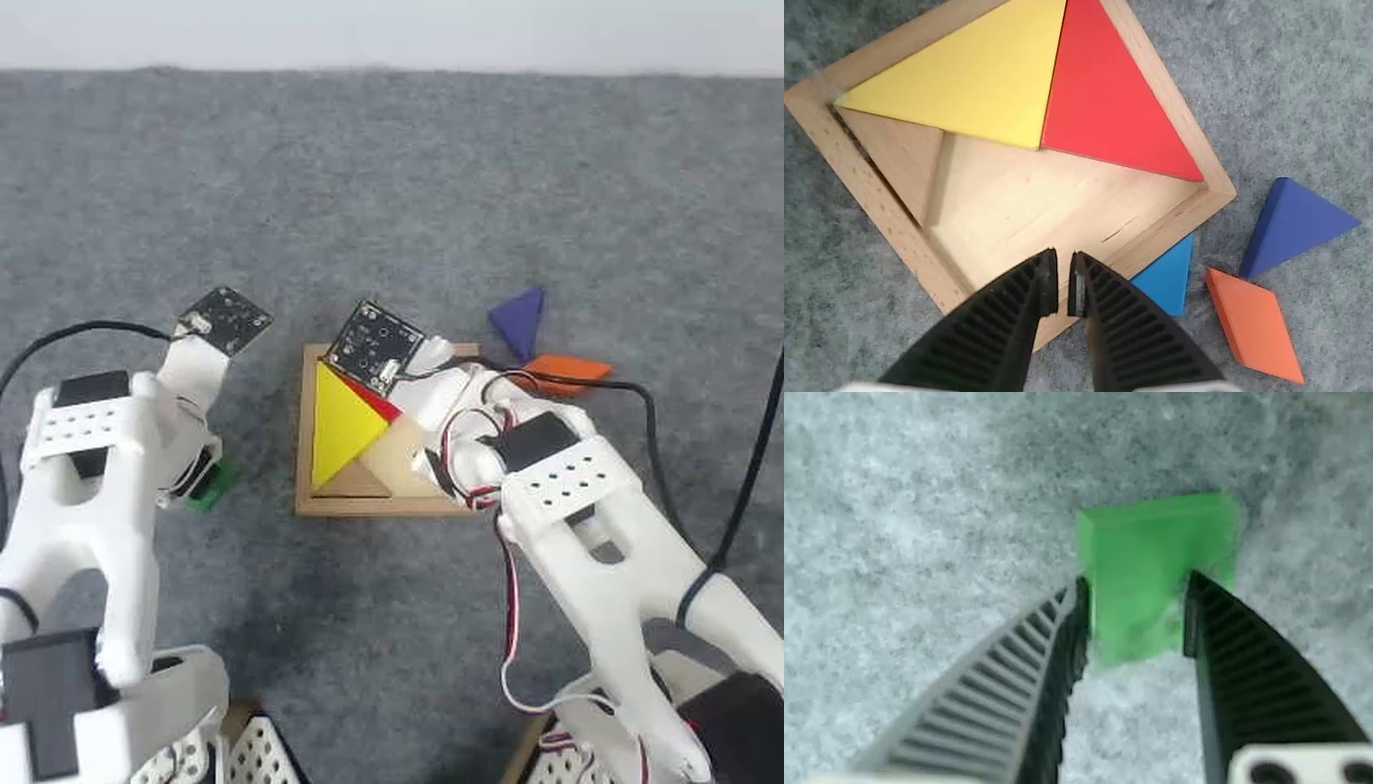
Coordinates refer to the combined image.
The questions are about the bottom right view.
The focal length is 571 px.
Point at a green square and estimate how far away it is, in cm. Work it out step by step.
Location: (1156, 575)
Endpoints: (1154, 498), (1176, 650)
Size in pixels = √((1176 − 1154)² + (650 − 498)²) = 154 px
Actual size ≈ 3.7 cm
Distance from the camera = focal length × actual size / size in pixels = 571 × 3.7 / 154 = 13.7 cm
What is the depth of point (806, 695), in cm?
16.1
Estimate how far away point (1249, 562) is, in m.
0.133
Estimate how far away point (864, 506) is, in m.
0.138
